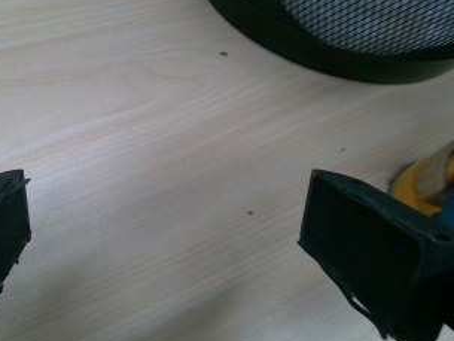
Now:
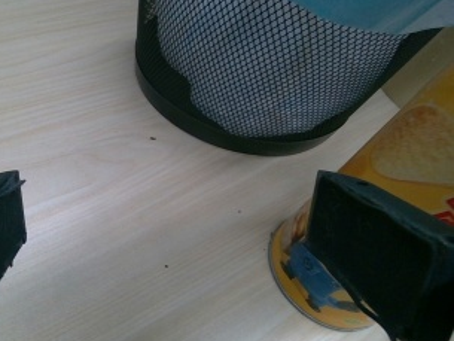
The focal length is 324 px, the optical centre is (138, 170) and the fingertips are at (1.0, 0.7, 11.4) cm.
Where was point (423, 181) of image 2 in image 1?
out of view
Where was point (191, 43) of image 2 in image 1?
out of view
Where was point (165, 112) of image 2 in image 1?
[241, 21]
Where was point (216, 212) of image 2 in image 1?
[313, 148]
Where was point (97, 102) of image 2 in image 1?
[150, 7]
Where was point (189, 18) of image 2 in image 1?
out of view
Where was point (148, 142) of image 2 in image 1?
[217, 57]
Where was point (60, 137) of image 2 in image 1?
[104, 46]
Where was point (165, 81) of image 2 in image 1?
out of view
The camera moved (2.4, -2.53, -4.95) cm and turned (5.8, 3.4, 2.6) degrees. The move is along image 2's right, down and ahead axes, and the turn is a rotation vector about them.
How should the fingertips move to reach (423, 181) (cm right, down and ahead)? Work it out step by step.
Match in image 1: out of view, so can't triangulate
Depth by eye ≈ 10.8 cm
Right of the camera = (x - centre x) * depth / focal length = (423 - 138) * 10.8 / 324 = 9.5 cm
Down from the camera = (y - centre y) * depth / focal length = (181 - 170) * 10.8 / 324 = 0.4 cm
From the fingertips = (right, down, depth) - fingertips = (9.5, 0.4, 10.8) - (1.0, 0.7, 11.4) = (8.5, -0.3, -0.6) cm
Would closing now pinch that exact spot? no
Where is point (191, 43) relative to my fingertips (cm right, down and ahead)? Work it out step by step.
Match in image 1: out of view, so can't triangulate
Depth by eye ≈ 20.4 cm
Right of the camera = (x - centre x) * depth / focal length = (191 - 138) * 20.4 / 324 = 3.3 cm
Down from the camera = (y - centre y) * depth / focal length = (43 - 170) * 20.4 / 324 = -8.0 cm
From the fingertips = (right, down, depth) - fingertips = (3.3, -8.0, 20.4) - (1.0, 0.7, 11.4) = (2.3, -8.7, 9.0) cm
Would closing now pinch that exact spot? no
